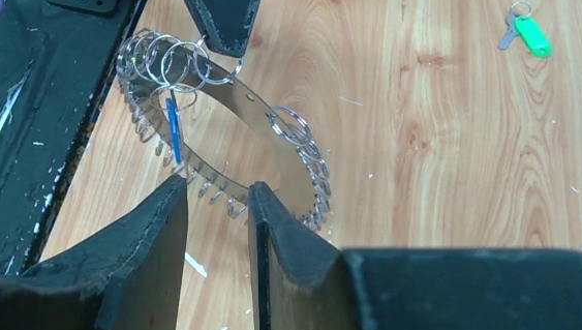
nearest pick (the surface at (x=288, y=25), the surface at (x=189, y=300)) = surface at (x=189, y=300)
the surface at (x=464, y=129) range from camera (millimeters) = 415
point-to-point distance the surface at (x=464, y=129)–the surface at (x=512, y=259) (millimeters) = 403
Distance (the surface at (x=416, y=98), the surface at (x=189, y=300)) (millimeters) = 264
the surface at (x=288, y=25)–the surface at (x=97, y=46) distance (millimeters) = 184
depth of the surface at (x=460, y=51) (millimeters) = 448
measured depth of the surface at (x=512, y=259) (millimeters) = 37
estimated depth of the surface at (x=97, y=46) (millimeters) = 387
